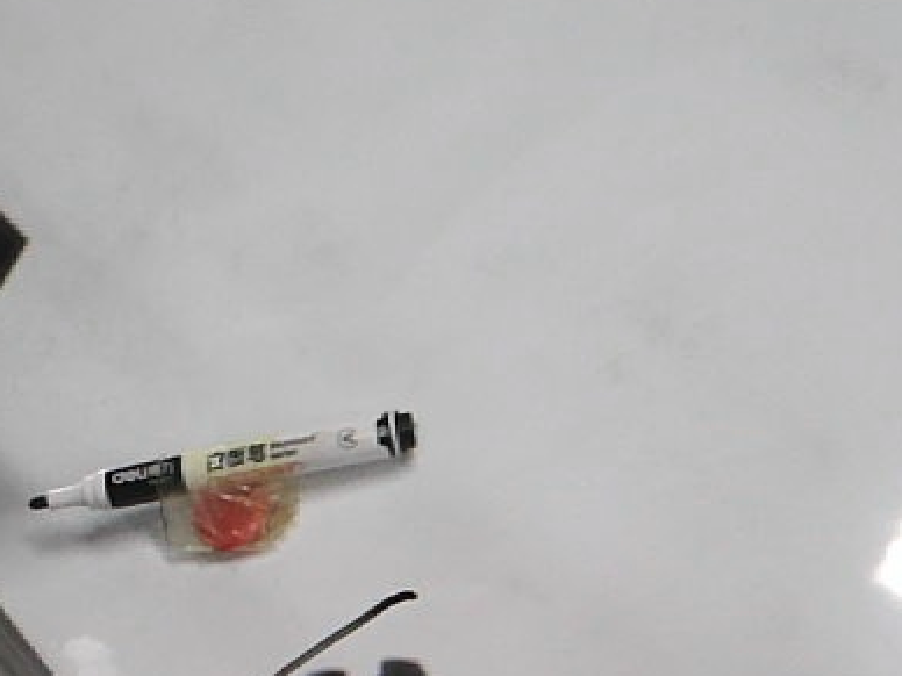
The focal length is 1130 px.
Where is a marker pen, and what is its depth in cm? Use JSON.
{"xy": [387, 437], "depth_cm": 38.5}
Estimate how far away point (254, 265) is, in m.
0.45
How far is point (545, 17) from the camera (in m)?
0.46
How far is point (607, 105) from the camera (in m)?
0.43
